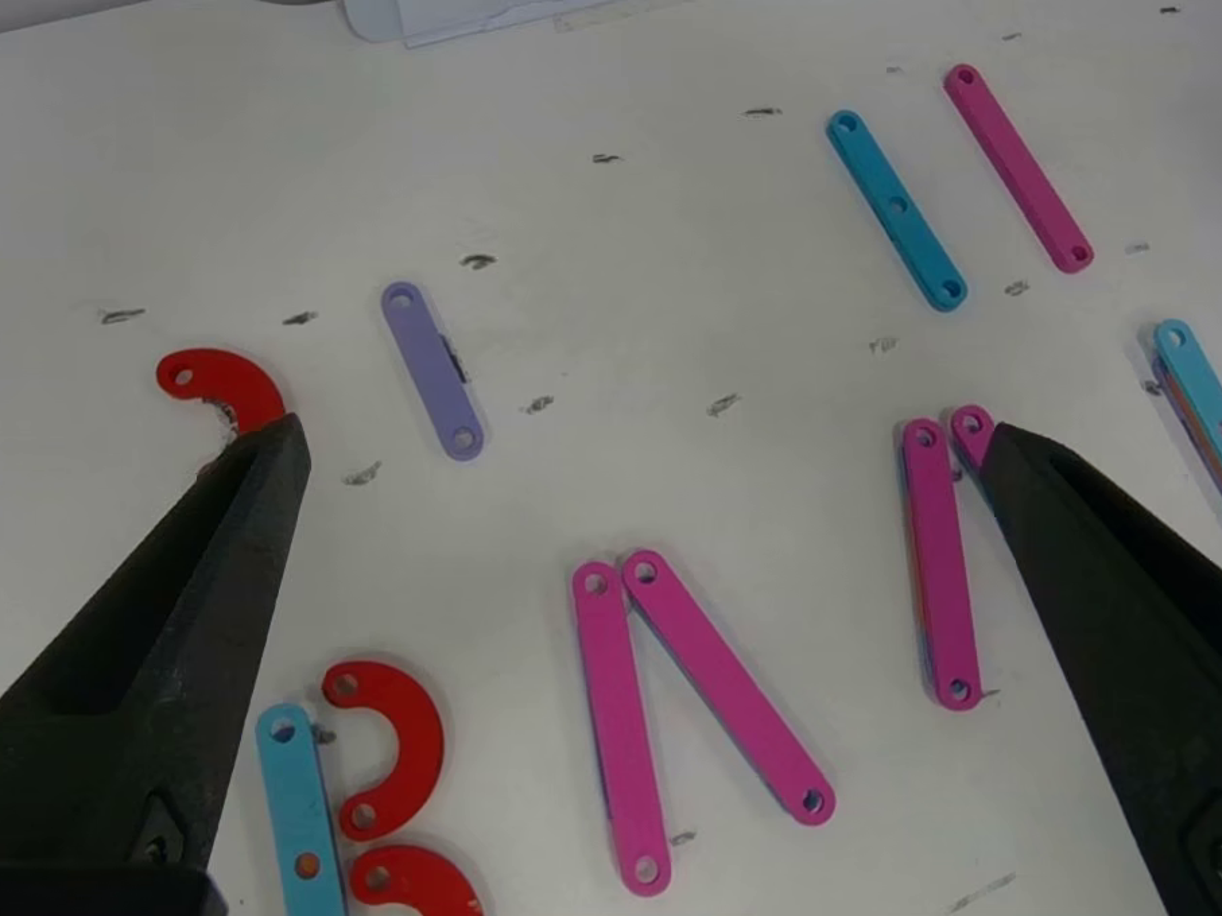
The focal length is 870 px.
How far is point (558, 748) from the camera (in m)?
0.35
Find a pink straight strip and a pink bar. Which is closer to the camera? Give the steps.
Pink straight strip: pixel (600, 601), depth ≈ 35.9 cm
Pink bar: pixel (965, 85), depth ≈ 46.4 cm
Comparison: 35.9 < 46.4
Answer: pink straight strip
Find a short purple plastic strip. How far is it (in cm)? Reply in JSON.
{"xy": [419, 341], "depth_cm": 38.6}
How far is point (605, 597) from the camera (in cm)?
35.9
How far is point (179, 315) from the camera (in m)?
0.38
